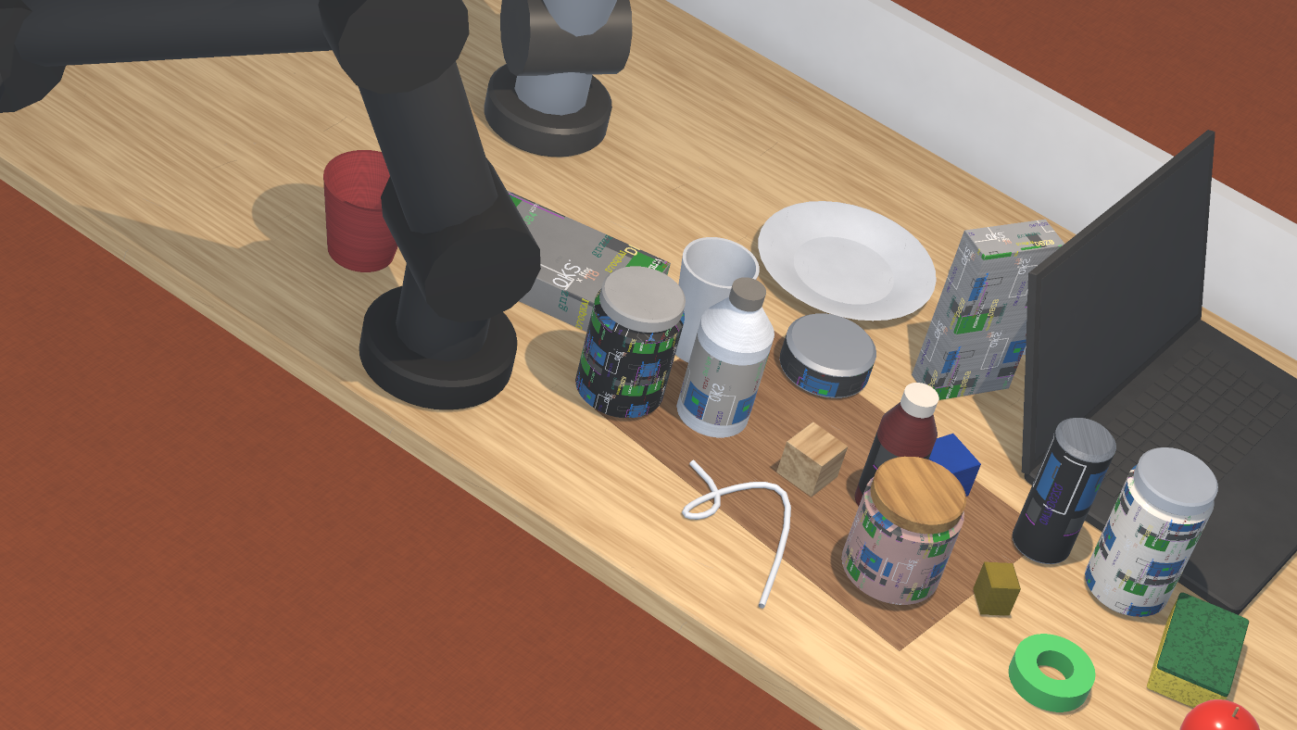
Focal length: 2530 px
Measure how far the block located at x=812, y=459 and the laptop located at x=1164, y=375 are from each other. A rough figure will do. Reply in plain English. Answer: It's about 0.4 metres.
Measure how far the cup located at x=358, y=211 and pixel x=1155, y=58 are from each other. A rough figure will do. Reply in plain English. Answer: It's about 2.2 metres.
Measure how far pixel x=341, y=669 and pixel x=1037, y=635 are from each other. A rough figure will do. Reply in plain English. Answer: It's about 1.0 metres.
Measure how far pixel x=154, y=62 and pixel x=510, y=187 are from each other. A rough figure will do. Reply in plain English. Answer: It's about 0.4 metres.
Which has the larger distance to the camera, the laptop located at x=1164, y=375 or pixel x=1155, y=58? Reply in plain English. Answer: Pixel x=1155, y=58 is further away.
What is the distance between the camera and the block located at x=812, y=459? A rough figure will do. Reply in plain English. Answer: Roughly 2.2 metres from the viewpoint.
